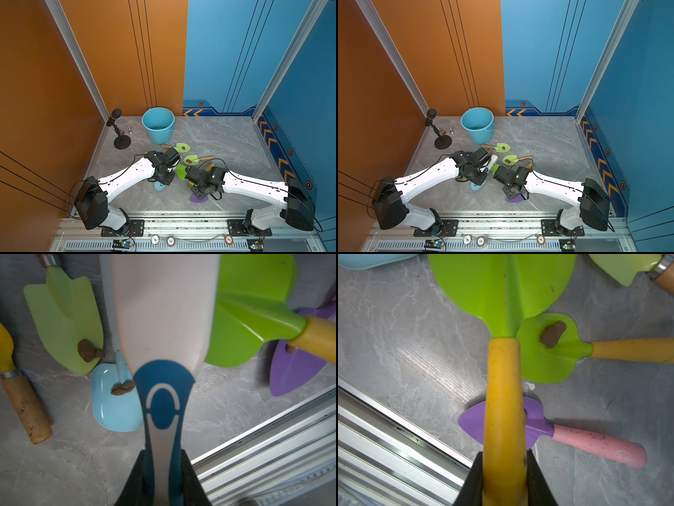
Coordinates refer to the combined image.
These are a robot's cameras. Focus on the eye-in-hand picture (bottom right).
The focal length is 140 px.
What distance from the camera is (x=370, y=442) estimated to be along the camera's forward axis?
0.602 ft

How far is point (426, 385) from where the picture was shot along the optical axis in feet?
0.558

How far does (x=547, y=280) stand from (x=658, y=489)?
1.075 ft

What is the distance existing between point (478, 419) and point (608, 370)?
0.547 feet

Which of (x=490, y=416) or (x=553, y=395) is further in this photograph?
(x=553, y=395)

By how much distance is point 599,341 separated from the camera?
161 millimetres

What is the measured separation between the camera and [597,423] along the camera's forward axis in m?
0.193

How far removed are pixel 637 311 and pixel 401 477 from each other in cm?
35.5

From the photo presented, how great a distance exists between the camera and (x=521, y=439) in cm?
7.2

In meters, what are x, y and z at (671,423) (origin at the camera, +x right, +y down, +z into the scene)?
(0.229, 0.056, 0.199)

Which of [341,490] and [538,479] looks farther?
[341,490]

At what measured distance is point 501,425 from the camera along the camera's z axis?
0.228 ft

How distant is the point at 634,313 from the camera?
166mm

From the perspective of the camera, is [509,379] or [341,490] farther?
[341,490]

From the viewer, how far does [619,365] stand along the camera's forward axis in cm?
17.8

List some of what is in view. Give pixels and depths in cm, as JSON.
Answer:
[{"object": "bright-green hand trowel", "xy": [500, 285], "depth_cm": 7.1}]

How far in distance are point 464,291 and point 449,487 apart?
231mm

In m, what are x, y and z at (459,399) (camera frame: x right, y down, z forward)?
(-0.056, 0.022, 0.176)
